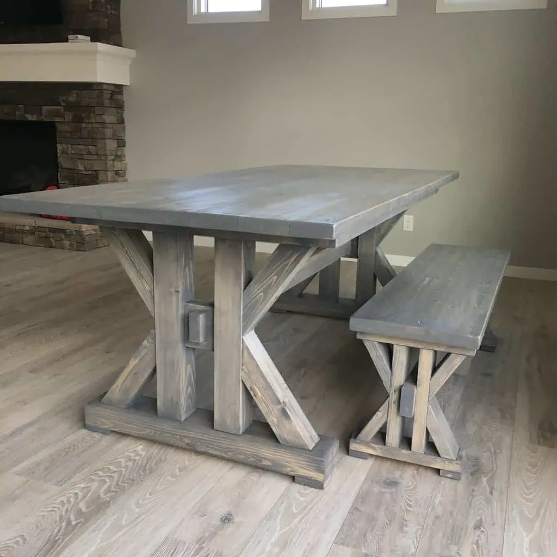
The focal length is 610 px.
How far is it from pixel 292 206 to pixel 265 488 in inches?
30.1

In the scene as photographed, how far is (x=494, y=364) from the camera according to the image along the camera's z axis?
8.38 feet

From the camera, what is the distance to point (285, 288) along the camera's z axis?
169 centimetres

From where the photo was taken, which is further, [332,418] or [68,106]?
[68,106]

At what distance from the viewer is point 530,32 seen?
384 centimetres

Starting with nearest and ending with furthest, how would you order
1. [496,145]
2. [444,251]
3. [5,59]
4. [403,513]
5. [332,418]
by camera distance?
1. [403,513]
2. [332,418]
3. [444,251]
4. [496,145]
5. [5,59]

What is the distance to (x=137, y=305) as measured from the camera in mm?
3262

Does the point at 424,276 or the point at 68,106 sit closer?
the point at 424,276

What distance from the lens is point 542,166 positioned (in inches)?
156

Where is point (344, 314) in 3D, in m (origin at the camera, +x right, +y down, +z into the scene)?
(0.34, 0.18, 3.09)

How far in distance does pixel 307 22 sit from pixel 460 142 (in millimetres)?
1386

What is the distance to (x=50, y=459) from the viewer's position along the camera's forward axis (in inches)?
69.2

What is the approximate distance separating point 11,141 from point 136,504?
15.7 feet

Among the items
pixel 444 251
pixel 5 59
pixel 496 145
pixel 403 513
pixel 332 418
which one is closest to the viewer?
pixel 403 513

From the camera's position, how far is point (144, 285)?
181 cm

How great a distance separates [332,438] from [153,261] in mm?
731

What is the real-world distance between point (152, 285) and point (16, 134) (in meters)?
4.35

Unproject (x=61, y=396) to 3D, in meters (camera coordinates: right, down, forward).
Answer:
(-0.77, 0.42, 2.17)

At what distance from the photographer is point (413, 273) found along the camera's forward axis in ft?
7.80

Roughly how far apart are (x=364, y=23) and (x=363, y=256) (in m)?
2.02

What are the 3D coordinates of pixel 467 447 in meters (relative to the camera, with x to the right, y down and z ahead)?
(0.58, 0.52, 1.87)

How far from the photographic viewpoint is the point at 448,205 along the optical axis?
423 cm

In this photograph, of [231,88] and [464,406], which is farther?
[231,88]
